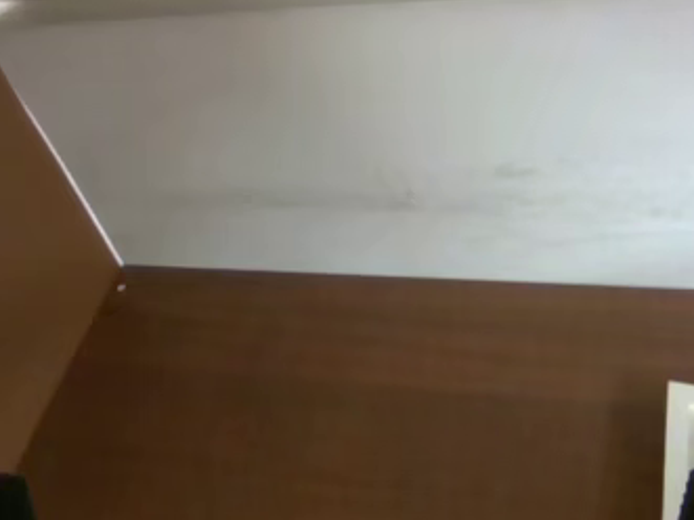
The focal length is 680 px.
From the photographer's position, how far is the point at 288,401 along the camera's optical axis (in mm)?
750

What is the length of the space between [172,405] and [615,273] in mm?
521

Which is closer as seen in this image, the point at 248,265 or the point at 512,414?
the point at 512,414

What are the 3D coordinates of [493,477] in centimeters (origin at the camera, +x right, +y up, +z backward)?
(14.2, -20.9, -65.1)

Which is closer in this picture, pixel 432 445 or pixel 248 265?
pixel 432 445

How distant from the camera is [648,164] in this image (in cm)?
63.8

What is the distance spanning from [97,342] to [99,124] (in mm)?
277

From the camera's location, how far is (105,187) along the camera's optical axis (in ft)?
2.713

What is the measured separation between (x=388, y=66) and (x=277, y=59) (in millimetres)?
106

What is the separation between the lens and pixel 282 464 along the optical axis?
0.701 m

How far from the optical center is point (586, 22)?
549 millimetres

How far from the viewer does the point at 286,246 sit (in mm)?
837

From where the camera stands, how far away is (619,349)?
0.716 m

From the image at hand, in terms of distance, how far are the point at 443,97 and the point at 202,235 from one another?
14.65 inches

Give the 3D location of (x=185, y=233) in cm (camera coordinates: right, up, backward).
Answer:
(-20.2, 3.3, -86.0)

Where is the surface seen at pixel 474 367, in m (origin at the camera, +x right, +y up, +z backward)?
(0.139, -0.117, -0.735)

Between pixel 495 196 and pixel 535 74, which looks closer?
pixel 535 74

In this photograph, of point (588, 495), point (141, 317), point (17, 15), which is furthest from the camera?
point (141, 317)

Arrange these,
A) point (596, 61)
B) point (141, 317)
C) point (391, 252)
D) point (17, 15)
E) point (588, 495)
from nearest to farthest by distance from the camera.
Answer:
1. point (596, 61)
2. point (588, 495)
3. point (17, 15)
4. point (391, 252)
5. point (141, 317)

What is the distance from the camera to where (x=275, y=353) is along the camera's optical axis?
798 millimetres

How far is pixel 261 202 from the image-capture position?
31.02 inches

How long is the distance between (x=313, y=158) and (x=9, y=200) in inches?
13.28

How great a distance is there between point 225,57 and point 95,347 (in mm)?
413
